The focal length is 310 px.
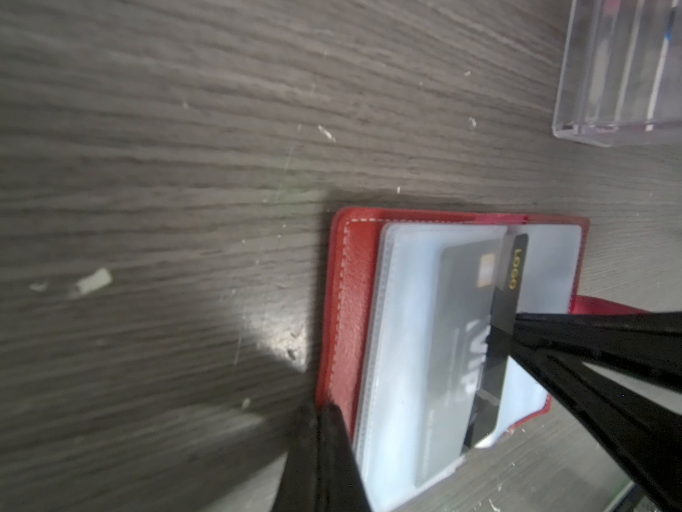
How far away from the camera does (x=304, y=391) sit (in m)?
0.095

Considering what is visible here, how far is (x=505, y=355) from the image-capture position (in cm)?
13.8

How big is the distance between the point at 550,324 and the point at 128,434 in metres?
0.141

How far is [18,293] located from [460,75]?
126mm

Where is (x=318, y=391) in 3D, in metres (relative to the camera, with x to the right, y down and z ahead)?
(-0.007, 0.038, 0.095)

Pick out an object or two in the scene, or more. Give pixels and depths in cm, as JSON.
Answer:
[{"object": "red leather card holder", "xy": [353, 294], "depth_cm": 9.2}]

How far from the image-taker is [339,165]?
0.085 meters

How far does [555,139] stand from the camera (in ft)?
0.478

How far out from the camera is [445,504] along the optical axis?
159 millimetres

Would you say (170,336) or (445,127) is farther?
(445,127)

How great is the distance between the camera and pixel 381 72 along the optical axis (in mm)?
87

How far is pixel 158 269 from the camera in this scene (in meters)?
0.065

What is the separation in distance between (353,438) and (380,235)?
6.1 cm

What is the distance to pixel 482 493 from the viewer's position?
179 mm

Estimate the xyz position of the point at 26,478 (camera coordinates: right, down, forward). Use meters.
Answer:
(-0.063, 0.041, 0.058)

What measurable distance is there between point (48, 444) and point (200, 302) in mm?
38

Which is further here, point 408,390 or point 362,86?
point 408,390
